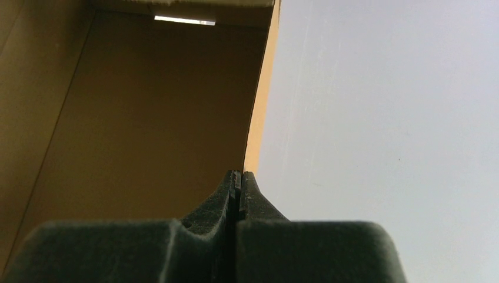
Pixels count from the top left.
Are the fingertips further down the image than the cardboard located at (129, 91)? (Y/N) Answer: Y
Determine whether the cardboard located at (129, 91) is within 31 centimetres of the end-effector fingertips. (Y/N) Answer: Y
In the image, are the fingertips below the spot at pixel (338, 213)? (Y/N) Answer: N
